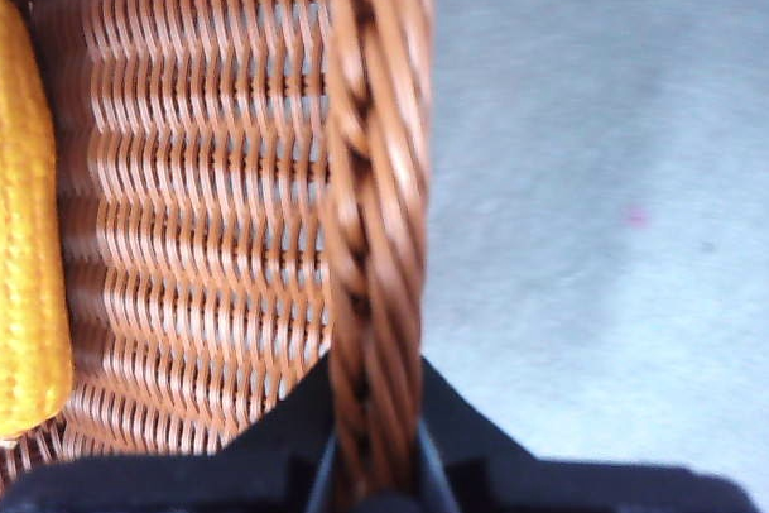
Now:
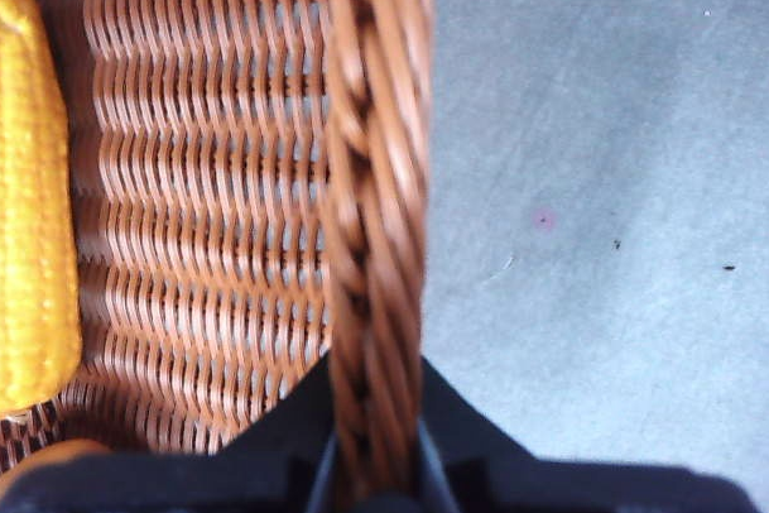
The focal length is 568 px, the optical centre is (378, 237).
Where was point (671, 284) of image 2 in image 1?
[757, 290]
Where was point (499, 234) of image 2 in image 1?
[587, 230]
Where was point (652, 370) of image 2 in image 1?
[730, 376]
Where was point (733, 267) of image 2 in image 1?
out of view
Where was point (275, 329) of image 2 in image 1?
moved
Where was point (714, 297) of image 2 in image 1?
out of view
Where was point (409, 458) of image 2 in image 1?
on the gripper
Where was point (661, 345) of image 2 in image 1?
[741, 351]
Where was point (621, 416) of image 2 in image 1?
[695, 420]
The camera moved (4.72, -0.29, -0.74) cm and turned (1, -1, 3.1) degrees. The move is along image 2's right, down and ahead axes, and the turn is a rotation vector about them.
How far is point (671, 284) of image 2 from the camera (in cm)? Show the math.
Match in image 1: (757, 290)
Lens distortion: small
With the camera's turn undone = (757, 290) rotated by (-1, 1, -3.1) degrees = (775, 280)
Parallax in x = 775 - 671 = 104 px
Pixels from centre = 775 - 378 = 397 px
Depth = (focal length * move right - pixels from centre * move ahead) / parallax = (568 * 4.72 - 397 * (-0.74)) / 104 = (2680.96 - (-293.78)) / 104 = 2974.74 / 104 = 28.6 cm
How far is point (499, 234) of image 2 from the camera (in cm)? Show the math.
Match in image 1: (587, 230)
Lens distortion: small
With the camera's turn undone = (587, 230) rotated by (-1, 1, -3.1) degrees = (598, 228)
Parallax in x = 598 - 499 = 99 px
Pixels from centre = 598 - 378 = 220 px
Depth = (focal length * move right - pixels from centre * move ahead) / parallax = (568 * 4.72 - 220 * (-0.74)) / 99 = (2680.96 - (-162.8)) / 99 = 2843.76 / 99 = 28.7 cm
